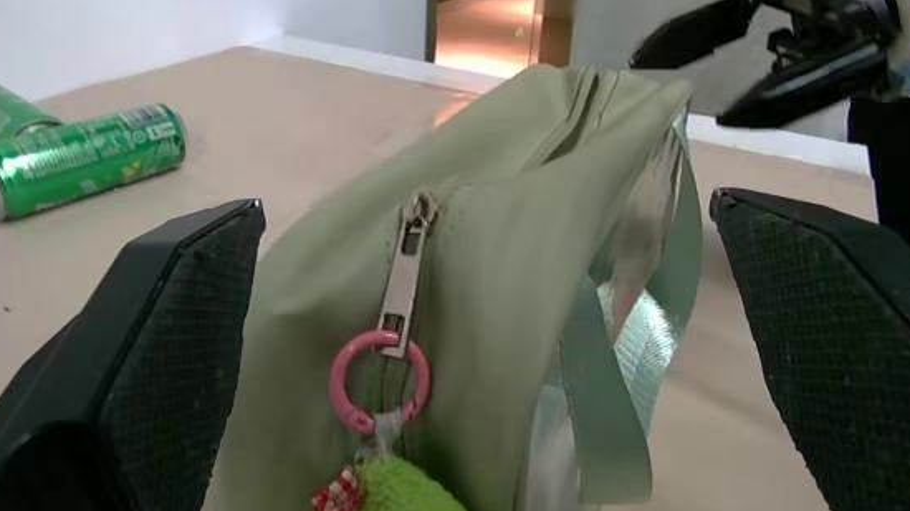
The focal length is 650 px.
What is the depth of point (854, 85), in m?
0.281
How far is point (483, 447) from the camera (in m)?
0.127
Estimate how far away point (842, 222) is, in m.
0.079
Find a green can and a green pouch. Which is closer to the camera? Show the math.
Green can: pixel (43, 169), depth: about 44.1 cm
Green pouch: pixel (561, 260), depth: about 14.7 cm
Comparison: 14.7 < 44.1
Closer: green pouch
